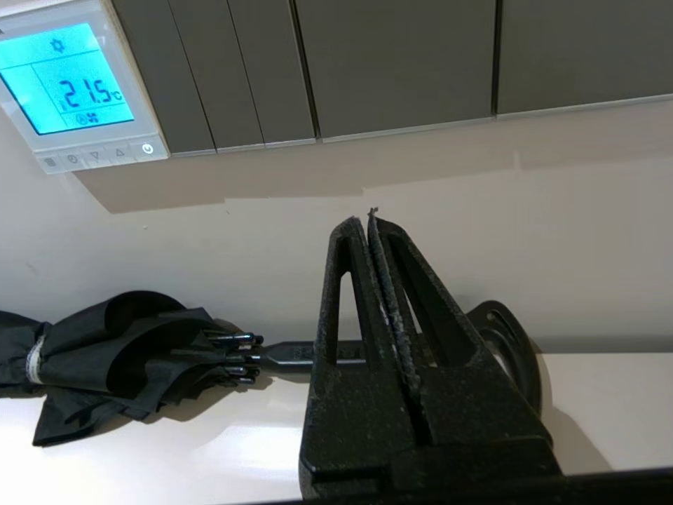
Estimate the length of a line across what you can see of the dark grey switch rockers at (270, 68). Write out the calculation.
Physical span ≈ 2.7 cm
Endpoints: (247, 73), (300, 63)
Span in pixels = √((300 - 247)² + (73 - 63)²) = 54 px
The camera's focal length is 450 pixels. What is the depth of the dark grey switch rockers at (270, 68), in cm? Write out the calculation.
Depth = focal length · physical span / span in pixels = 450 · 2.7 / 54 = 22.5 cm
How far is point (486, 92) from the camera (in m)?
0.203
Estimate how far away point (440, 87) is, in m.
0.205
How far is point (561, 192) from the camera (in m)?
0.248
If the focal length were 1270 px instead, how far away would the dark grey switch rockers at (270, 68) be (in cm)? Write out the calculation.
Depth = focal length · physical span / span in pixels = 1270 · 2.7 / 54 = 63.5 cm
